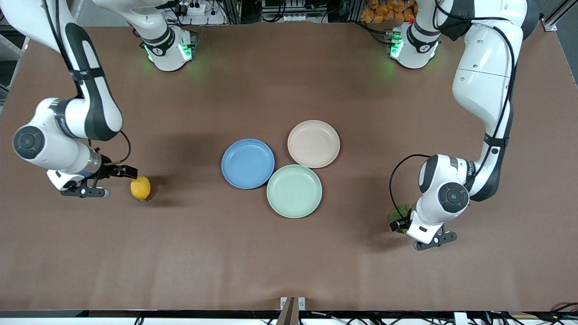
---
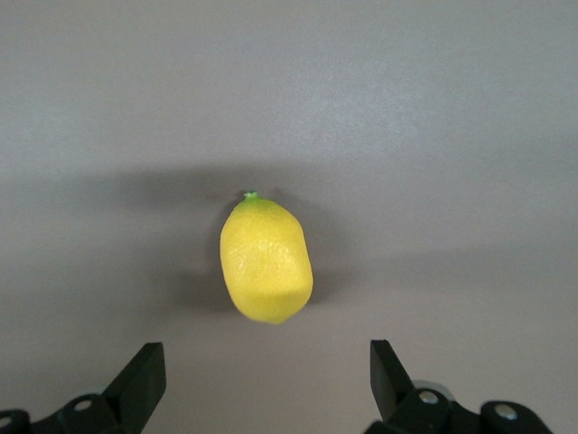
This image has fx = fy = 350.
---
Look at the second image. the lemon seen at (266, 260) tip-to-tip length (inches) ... 4
